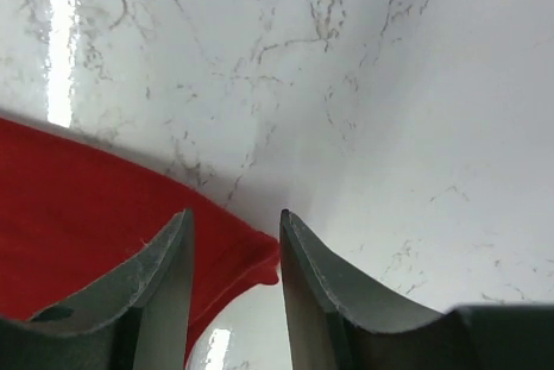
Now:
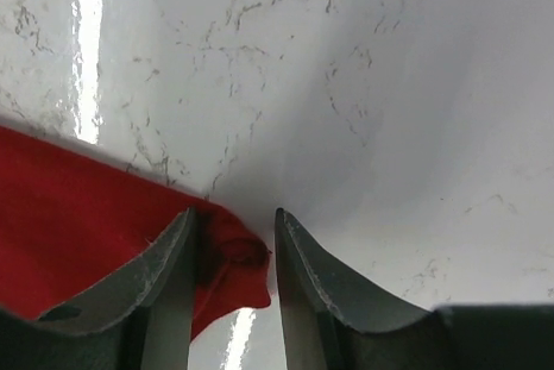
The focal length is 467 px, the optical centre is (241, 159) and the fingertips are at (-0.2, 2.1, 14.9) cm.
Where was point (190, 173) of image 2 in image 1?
[218, 175]
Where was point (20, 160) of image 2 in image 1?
[79, 166]
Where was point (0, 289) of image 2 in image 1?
[49, 280]
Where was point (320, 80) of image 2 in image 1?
[320, 101]
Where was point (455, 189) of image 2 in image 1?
[421, 183]
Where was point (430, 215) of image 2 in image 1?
[403, 204]
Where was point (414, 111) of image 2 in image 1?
[389, 123]
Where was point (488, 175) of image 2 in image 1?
[444, 172]
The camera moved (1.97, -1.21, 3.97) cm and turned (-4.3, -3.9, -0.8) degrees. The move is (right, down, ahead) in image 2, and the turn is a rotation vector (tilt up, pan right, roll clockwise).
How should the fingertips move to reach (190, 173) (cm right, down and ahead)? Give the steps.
Match in image 1: (218, 175)
Lens distortion: small
With the camera's turn undone = (218, 175) rotated by (4.3, 3.9, 0.8) degrees = (250, 140)
Shift in x = 250 − 190 = 60 px
Pixels from centre = 250 − 241 = 9 px
Depth = (focal length × move right − pixels from centre × move ahead) / shift = (467 × 1.97 − 9 × 3.97) / 60 = (919.99 − 35.73) / 60 = 884.26 / 60 = 14.7 cm
Right of the camera = (x − centre x) × depth / focal length = (190 − 241) × 14.7 / 467 = -1.6 cm
Down from the camera = (y − centre y) × depth / focal length = (173 − 159) × 14.7 / 467 = 0.4 cm
Offset = (right, down, depth) − fingertips = (-1.6, 0.4, 14.7) − (-0.2, 2.1, 14.9) = (-1.4, -1.7, -0.2) cm
Is that point where the fingertips would close? maybe
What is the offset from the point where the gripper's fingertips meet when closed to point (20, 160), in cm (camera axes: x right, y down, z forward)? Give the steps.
Match in image 1: (79, 166)
Lens distortion: small
With the camera's turn undone = (79, 166) rotated by (4.3, 3.9, 0.8) degrees = (114, 129)
Shift in x = 114 − 20 = 94 px
Pixels from centre = 114 − 241 = -127 px
Depth = (focal length × move right − pixels from centre × move ahead) / shift = (467 × 1.97 − (-127) × 3.97) / 94 = (919.99 − (-504.19)) / 94 = 1424.18 / 94 = 15.2 cm
Right of the camera = (x − centre x) × depth / focal length = (20 − 241) × 15.2 / 467 = -7.2 cm
Down from the camera = (y − centre y) × depth / focal length = (160 − 159) × 15.2 / 467 = 0.0 cm
Offset = (right, down, depth) − fingertips = (-7.2, 0.0, 15.2) − (-0.2, 2.1, 14.9) = (-7.0, -2.1, 0.3) cm
Is that point where the fingertips would close? no
